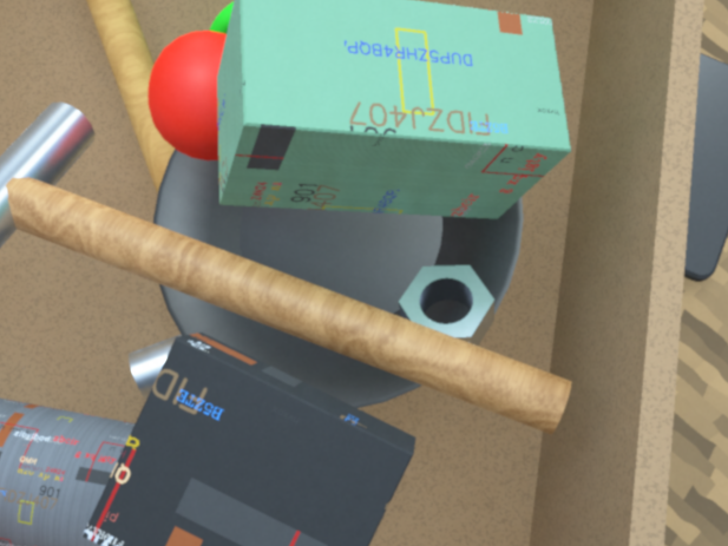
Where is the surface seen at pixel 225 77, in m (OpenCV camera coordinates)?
(-0.058, -0.082, 0.364)

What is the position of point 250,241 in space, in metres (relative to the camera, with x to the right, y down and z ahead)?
(-0.061, -0.017, 0.466)

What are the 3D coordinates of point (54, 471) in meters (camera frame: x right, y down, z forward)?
(-0.128, 0.082, 0.356)

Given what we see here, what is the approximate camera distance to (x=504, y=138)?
340mm

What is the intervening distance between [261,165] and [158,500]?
134 mm

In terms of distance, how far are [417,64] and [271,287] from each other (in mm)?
113

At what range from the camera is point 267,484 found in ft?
1.013

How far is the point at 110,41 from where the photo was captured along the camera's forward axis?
1.682 ft

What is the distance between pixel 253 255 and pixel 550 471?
0.635 ft

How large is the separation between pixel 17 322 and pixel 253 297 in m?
0.181

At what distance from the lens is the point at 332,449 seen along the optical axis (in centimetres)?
30.7

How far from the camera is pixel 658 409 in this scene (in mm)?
305

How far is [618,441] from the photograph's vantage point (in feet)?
1.062

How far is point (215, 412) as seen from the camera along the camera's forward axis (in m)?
0.311

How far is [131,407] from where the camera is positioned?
467 millimetres

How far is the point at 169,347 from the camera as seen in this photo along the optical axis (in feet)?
1.486
